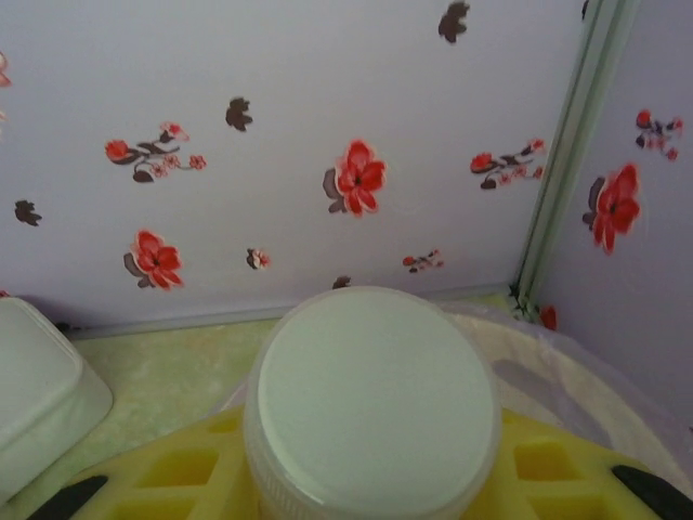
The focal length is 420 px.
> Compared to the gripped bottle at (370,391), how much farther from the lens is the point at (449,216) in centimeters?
57.2 centimetres
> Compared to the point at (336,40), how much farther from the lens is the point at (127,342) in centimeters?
20.4 centimetres
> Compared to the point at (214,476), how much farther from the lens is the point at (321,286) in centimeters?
64.5 centimetres
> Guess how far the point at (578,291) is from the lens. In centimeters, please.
59.9 centimetres
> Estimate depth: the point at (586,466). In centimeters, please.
6.2 centimetres
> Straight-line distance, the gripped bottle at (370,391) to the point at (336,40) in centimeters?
48.3 centimetres
